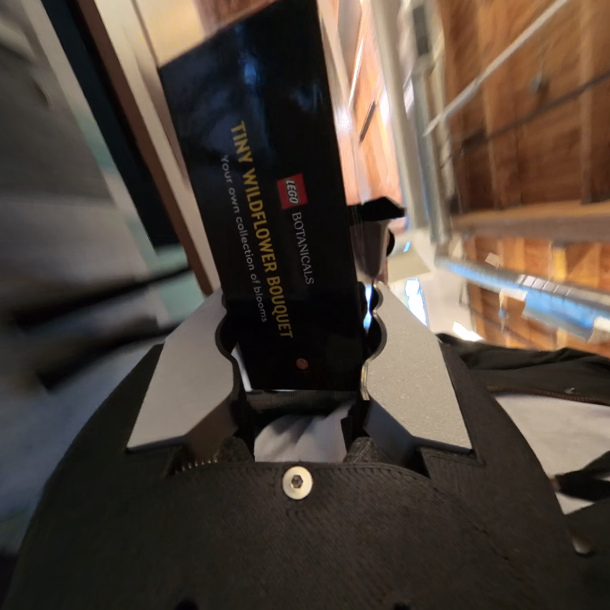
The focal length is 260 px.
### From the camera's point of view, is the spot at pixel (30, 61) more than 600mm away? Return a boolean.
true

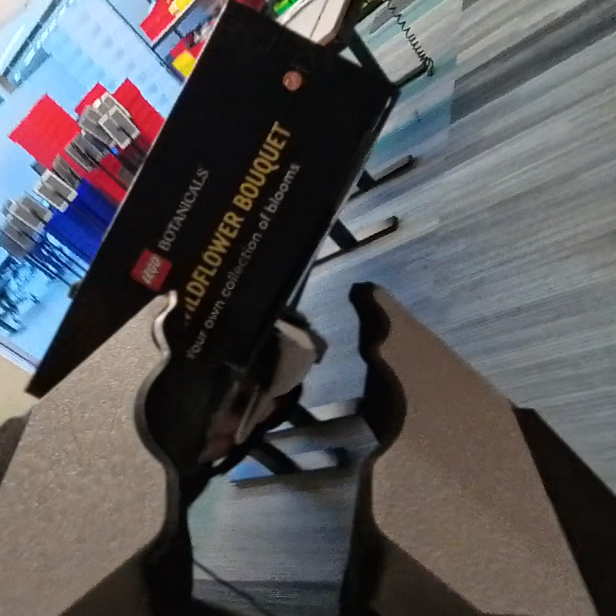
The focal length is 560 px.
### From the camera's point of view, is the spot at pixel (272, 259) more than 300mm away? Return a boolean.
false

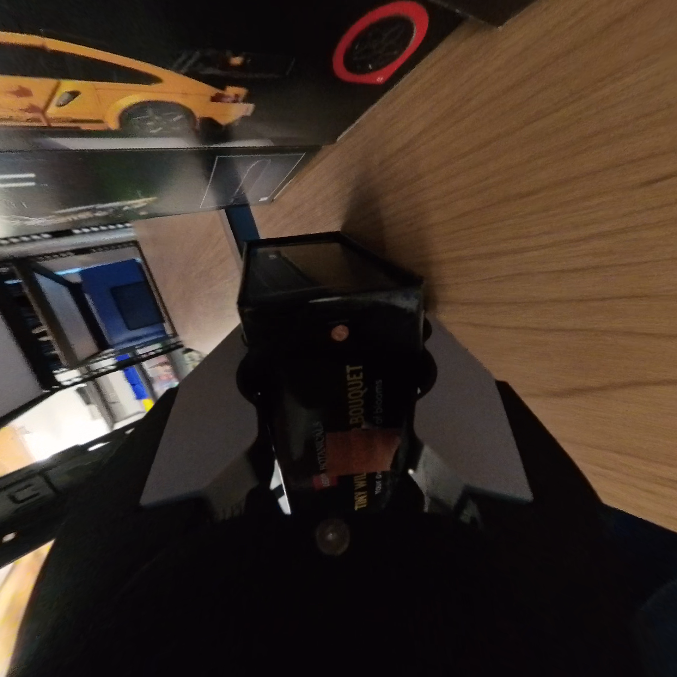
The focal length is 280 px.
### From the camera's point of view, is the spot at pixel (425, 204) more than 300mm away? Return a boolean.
false

